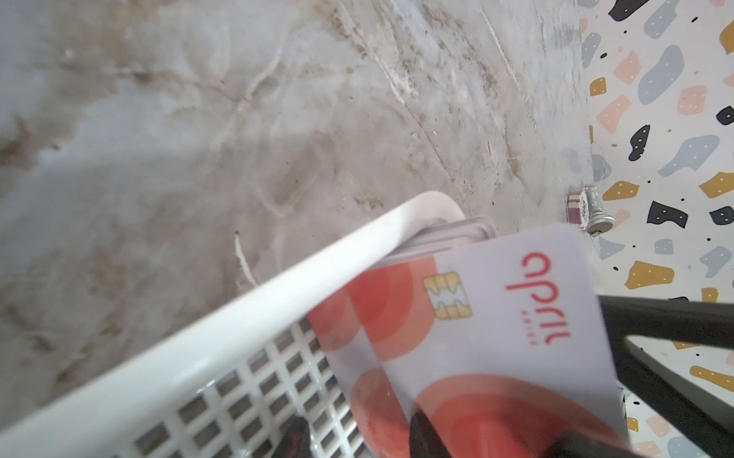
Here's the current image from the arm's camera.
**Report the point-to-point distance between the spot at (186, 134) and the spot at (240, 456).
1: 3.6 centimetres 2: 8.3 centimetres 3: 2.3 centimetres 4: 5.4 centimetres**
2

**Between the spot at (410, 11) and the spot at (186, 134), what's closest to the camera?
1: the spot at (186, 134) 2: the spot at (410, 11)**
1

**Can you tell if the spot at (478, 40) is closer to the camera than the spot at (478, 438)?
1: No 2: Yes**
1

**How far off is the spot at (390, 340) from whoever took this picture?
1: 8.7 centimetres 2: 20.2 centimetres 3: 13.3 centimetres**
1

